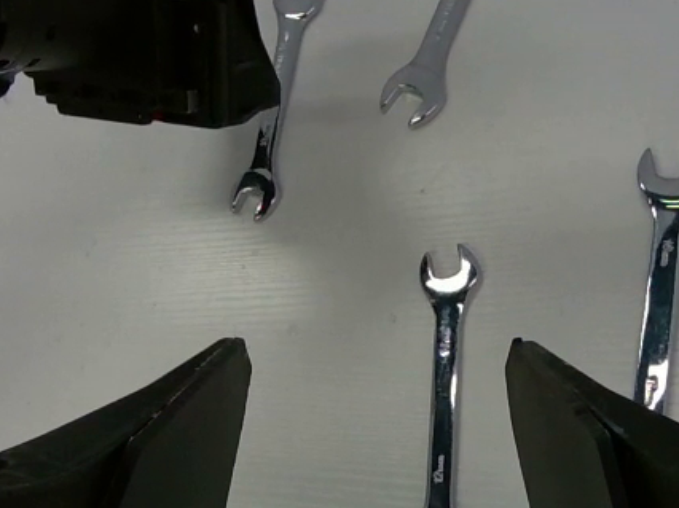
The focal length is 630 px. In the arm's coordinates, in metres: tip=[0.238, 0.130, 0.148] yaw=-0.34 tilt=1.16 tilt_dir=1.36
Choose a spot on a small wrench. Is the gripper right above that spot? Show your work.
Small wrench: pixel (443, 397)
Spot straight below the gripper: (468, 400)
Gap right in the image ~ -0.010 m
Gap up in the image ~ 0.003 m
Image right, in the arm's axes = (cos(yaw), sin(yaw)) = (cos(-0.34), sin(-0.34)) = (0.943, -0.333)
Image up, in the arm's axes = (-sin(yaw), cos(yaw)) = (0.333, 0.943)
Move = gap right * image right + gap up * image up = -0.010 * (0.943, -0.333) + 0.003 * (0.333, 0.943) = (-0.008, 0.006) m
New position = tip + move = (0.238, 0.130) + (-0.008, 0.006) = (0.230, 0.136) m
Distance to move = sqrt((-0.008)**2 + 0.006**2) = 0.010 m
Lined up (within 0.02 m)? 0.010 < 0.02, so yes
